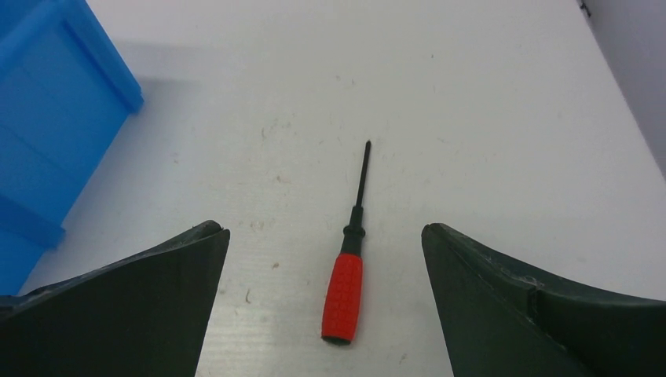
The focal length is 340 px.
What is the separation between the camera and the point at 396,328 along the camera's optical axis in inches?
8.88

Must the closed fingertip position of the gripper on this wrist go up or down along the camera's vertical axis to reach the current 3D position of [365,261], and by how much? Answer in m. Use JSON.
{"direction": "down", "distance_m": 0.036}

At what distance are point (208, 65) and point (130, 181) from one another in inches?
5.76

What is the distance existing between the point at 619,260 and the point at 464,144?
0.461ft

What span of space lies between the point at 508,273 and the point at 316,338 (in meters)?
0.167

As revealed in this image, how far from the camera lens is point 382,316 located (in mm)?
230

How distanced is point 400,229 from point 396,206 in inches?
0.77

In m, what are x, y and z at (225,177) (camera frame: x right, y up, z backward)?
(-0.088, 0.009, -0.287)

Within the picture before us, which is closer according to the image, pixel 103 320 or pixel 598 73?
pixel 103 320

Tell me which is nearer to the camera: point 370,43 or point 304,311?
point 304,311

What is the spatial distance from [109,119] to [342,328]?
0.265 metres

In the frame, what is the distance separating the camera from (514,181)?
10.99 inches

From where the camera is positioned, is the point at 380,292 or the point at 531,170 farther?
the point at 531,170

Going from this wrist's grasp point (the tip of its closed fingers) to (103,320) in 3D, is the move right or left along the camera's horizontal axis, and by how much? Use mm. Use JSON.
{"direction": "left", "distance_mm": 45}

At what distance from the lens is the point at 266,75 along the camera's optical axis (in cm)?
34.6

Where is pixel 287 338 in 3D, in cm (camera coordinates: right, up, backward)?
(-2.9, -9.9, -22.4)

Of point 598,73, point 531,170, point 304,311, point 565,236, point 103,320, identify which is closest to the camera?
point 103,320

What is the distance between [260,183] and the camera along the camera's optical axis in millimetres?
283

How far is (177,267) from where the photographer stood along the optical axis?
0.105 metres

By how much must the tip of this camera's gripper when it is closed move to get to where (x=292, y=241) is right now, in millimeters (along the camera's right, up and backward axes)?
(-25, -22, -108)

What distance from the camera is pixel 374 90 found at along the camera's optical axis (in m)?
0.332

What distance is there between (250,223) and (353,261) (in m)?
0.088

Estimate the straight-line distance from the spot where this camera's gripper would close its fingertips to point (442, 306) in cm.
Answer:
5.7

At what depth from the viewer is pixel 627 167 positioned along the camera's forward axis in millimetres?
284

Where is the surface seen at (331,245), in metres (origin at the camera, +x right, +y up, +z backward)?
(0.001, -0.043, -0.255)

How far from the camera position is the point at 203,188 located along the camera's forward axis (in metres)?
0.281

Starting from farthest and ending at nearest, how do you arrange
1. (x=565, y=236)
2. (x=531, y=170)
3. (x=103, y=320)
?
(x=531, y=170)
(x=565, y=236)
(x=103, y=320)
